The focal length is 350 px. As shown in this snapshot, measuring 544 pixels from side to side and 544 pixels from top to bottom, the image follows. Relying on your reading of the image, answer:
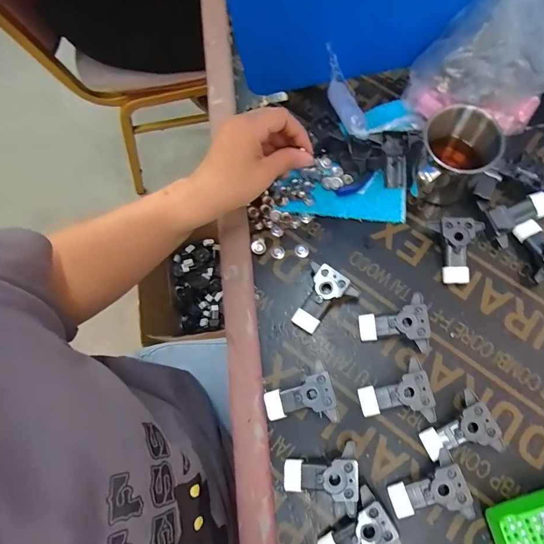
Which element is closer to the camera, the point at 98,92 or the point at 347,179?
the point at 347,179

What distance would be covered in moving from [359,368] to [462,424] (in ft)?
0.34

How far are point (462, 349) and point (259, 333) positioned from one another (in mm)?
206

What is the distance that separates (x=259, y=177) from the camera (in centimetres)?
34.3

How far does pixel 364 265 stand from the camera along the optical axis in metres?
0.37

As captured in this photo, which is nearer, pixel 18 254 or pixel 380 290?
pixel 18 254

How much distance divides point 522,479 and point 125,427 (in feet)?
1.11

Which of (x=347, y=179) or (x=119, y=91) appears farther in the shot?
(x=119, y=91)

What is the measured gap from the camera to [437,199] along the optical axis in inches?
14.93

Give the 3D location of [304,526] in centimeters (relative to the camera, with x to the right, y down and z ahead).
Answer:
(3.0, 22.9, 30.0)

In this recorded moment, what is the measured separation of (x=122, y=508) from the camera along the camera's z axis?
21.4cm

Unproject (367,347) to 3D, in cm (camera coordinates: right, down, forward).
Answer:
(9.8, 7.8, 34.3)

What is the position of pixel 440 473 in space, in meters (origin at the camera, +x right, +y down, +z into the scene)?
(0.146, 0.174, 0.276)

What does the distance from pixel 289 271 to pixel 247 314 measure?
0.213ft

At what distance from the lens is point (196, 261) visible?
1.02 meters

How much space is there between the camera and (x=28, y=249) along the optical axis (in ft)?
1.04

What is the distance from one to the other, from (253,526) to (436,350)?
0.23m

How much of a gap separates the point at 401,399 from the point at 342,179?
24.2 cm

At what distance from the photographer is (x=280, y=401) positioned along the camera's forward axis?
0.33 meters

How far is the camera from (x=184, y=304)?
1013mm

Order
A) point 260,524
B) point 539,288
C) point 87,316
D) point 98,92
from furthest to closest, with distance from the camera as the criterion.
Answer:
point 98,92 > point 87,316 > point 539,288 > point 260,524

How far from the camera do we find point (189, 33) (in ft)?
3.00

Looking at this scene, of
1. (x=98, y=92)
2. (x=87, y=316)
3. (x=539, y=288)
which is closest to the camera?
(x=539, y=288)
